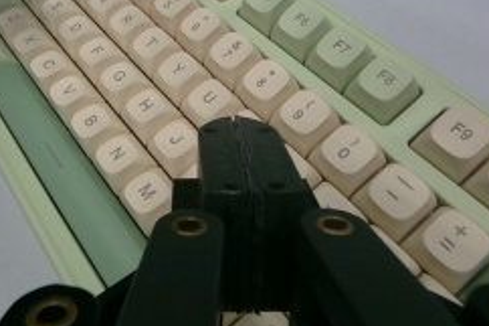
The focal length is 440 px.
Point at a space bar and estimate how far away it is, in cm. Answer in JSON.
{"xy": [108, 233], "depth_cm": 14.2}
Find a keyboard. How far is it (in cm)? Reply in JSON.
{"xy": [140, 35], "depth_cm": 18.3}
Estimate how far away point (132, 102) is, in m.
0.165
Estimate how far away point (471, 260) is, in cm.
11.4
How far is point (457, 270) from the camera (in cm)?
11.5
